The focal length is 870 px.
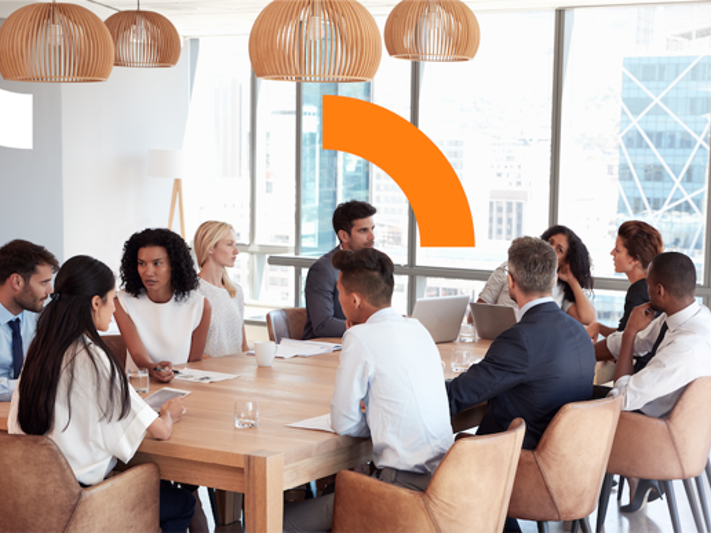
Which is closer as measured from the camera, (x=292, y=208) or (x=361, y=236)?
(x=361, y=236)

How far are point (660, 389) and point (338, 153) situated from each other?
15.8ft

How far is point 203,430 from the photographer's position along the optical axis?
2.81 meters

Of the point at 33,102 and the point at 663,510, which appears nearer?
the point at 663,510

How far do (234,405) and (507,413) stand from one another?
1031mm

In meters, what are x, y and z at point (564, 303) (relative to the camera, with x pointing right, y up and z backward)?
(1.21, -0.22, -5.02)

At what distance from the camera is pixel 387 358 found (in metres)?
2.77

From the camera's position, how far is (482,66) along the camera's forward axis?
7187 millimetres

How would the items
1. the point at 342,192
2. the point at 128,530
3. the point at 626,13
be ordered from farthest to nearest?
the point at 342,192, the point at 626,13, the point at 128,530

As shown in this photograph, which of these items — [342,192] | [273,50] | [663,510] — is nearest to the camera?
[273,50]

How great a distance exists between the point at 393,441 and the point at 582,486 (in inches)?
31.9

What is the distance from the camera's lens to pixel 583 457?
307 cm

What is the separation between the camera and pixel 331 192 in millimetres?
7895

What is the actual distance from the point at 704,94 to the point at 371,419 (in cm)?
482

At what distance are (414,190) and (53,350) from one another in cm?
520

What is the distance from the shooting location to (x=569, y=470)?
3060 mm

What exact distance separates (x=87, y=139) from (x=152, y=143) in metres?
0.79

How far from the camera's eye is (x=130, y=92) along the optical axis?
8.11 metres

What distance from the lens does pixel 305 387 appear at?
3475mm

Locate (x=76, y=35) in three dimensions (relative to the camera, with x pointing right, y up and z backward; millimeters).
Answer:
(-1171, 973, -3726)

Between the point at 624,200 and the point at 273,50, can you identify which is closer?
the point at 273,50

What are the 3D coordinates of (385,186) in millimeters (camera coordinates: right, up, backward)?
(261, 700, -7633)

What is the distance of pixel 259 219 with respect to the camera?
8.39 meters
